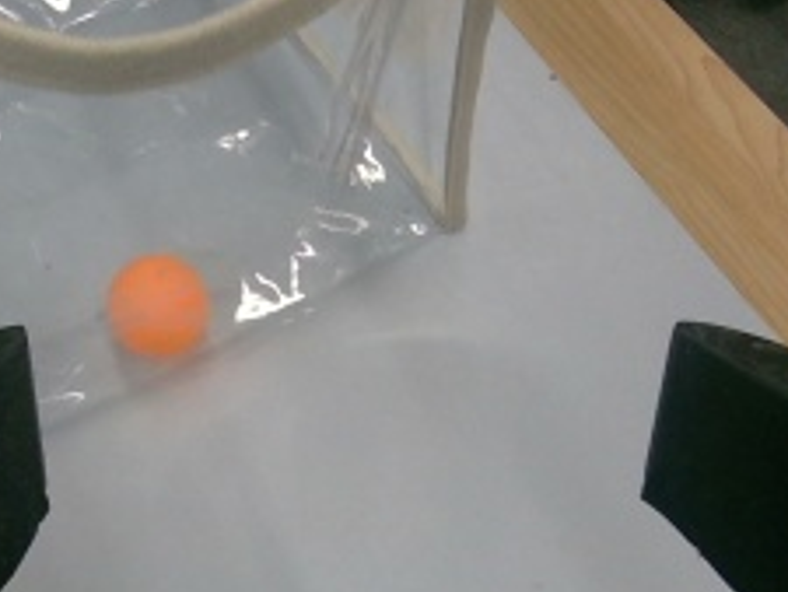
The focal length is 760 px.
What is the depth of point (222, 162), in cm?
35.7
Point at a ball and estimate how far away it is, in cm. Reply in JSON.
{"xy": [159, 306], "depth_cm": 32.4}
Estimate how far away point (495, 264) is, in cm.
33.3
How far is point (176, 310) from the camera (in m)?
0.324
